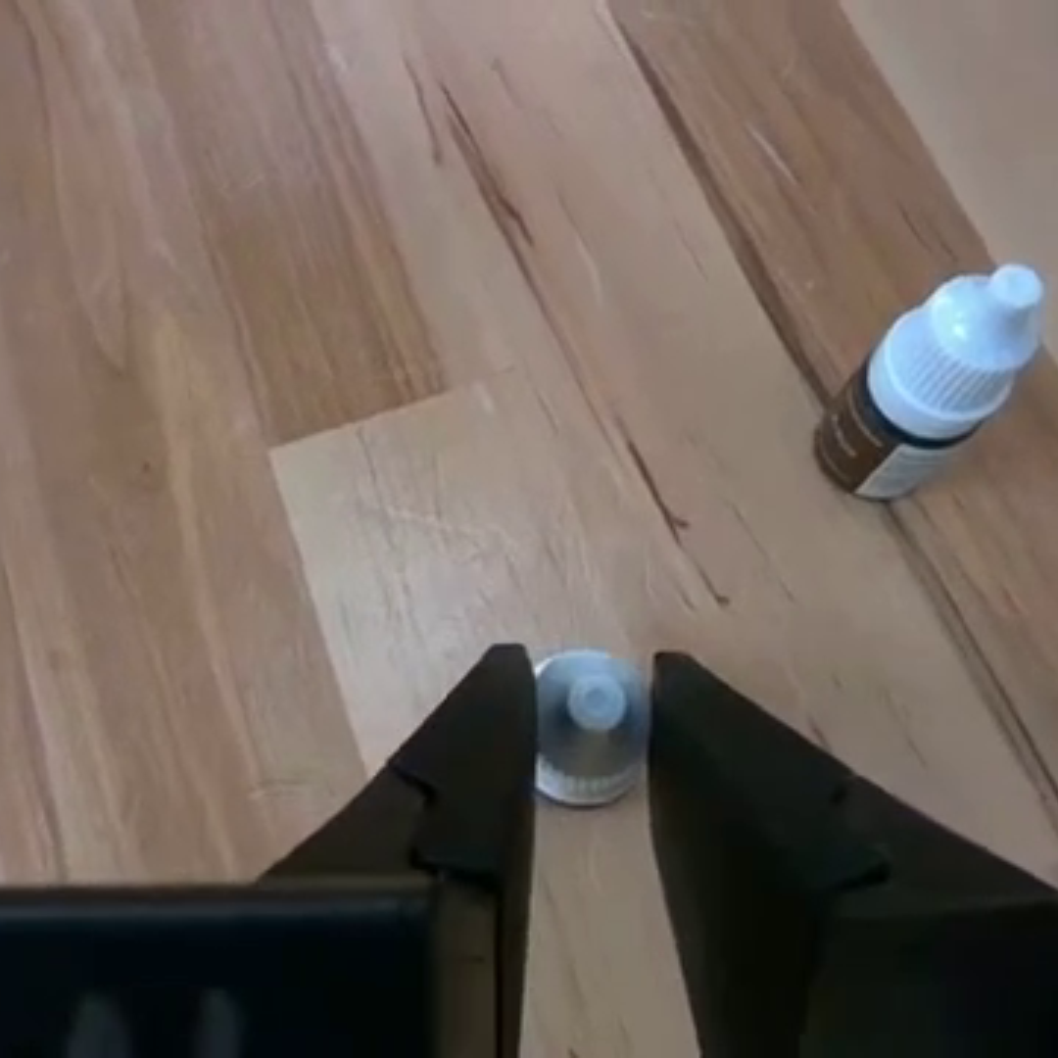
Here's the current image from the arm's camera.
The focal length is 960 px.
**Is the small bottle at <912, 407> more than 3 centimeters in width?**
no

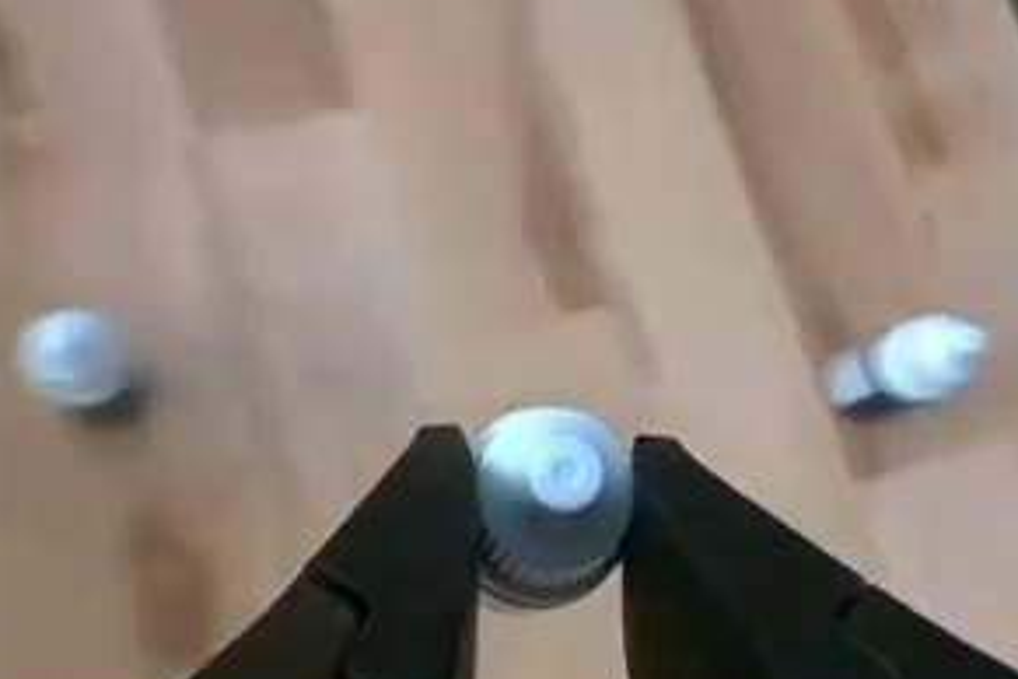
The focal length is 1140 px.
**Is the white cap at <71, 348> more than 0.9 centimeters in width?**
yes

